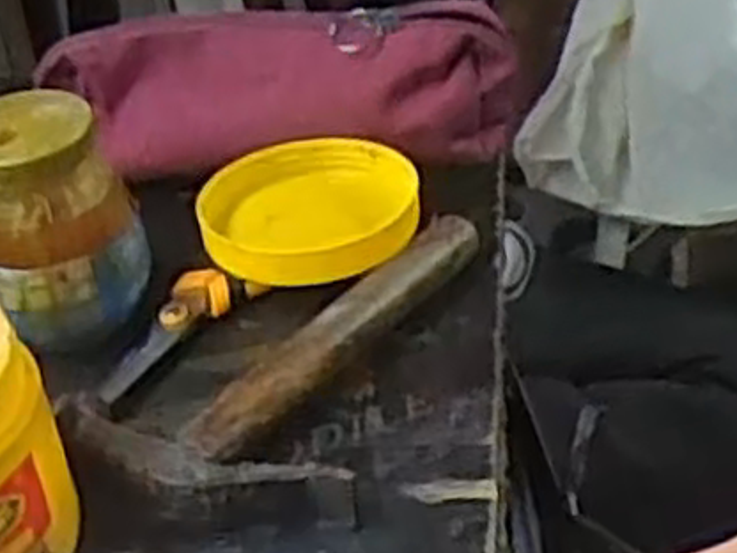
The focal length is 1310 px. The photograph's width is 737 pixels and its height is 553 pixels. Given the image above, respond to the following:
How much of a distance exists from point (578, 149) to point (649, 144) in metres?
0.065

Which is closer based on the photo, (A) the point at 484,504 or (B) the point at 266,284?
(A) the point at 484,504

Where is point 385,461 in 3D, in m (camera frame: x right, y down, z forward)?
(0.006, 0.065, 0.463)

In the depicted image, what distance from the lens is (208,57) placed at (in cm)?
61.7

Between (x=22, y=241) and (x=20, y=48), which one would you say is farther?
(x=20, y=48)

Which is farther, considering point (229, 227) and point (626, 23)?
point (626, 23)

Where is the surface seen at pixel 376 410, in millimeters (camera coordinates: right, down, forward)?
(3, 49, 487)

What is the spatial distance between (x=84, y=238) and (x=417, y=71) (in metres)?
0.174

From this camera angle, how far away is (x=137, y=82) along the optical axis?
2.074 feet

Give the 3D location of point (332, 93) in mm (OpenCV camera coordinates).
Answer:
(-17, -84, 597)

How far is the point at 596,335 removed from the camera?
113.1 cm

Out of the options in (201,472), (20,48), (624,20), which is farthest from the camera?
(20,48)

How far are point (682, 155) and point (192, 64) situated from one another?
62.0 centimetres

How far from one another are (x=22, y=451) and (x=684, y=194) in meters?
0.840

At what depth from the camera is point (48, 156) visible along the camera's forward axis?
48.9 centimetres

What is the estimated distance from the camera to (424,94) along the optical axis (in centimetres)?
59.7

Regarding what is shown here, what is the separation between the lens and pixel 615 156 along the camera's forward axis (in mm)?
1186

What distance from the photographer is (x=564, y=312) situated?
1.195 meters

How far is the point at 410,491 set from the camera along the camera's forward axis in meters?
0.451

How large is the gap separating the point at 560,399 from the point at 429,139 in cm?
49.9

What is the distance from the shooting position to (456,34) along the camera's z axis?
594 millimetres

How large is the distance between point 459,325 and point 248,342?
3.34 inches

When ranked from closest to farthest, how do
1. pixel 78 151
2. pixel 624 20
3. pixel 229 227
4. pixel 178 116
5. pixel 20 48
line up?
pixel 78 151
pixel 229 227
pixel 178 116
pixel 624 20
pixel 20 48
